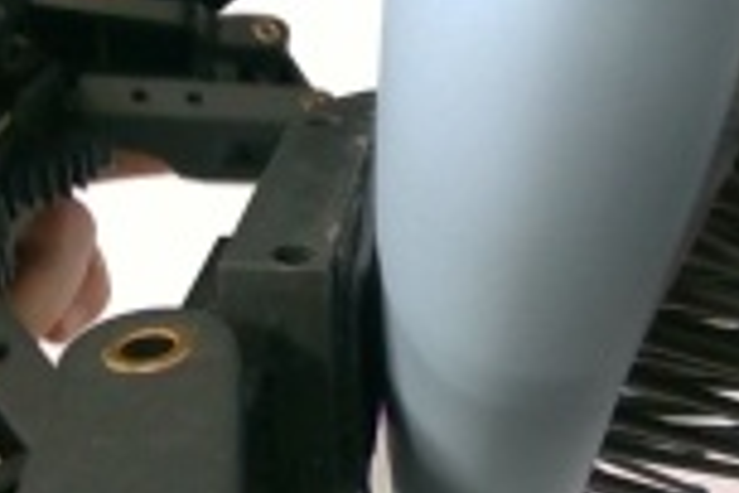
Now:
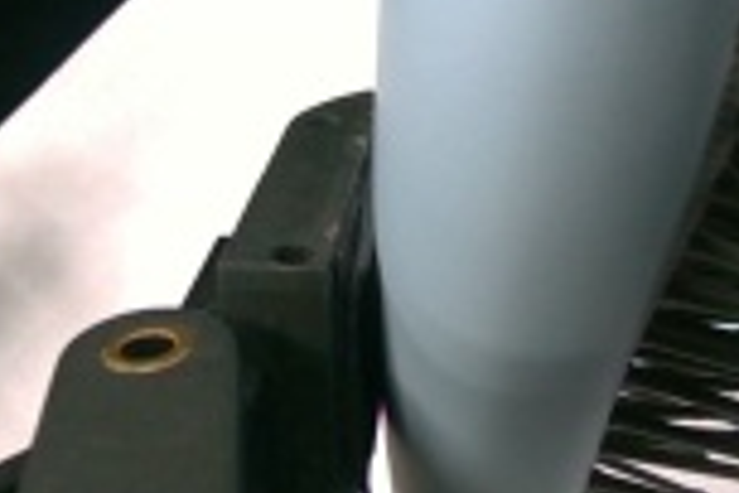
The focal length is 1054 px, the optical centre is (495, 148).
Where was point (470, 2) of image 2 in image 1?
moved
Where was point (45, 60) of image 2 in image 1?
out of view
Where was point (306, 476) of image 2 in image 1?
on the gripper
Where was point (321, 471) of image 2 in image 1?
on the gripper
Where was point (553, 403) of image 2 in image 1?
on the gripper
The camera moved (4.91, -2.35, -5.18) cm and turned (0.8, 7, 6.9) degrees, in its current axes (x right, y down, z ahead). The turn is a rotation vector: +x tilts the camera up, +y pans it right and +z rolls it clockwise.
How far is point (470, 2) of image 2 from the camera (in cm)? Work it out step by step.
Match in image 1: it moved, so can't triangulate
Depth by eye ~ 5.5 cm
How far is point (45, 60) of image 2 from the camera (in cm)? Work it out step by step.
Match in image 1: out of view, so can't triangulate
Depth by eye ~ 116.7 cm
